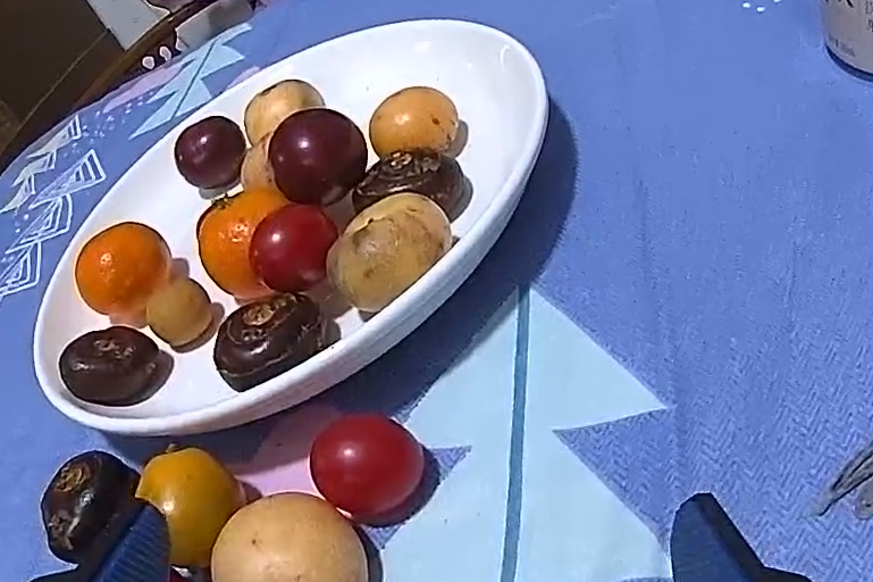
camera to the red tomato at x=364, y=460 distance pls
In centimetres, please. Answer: About 18.9 cm.
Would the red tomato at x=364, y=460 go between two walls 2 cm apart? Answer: Nope.
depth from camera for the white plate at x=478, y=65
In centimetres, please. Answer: Approximately 31.1 cm.
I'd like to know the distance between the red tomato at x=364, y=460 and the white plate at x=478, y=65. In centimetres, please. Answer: That's roughly 20.2 cm.
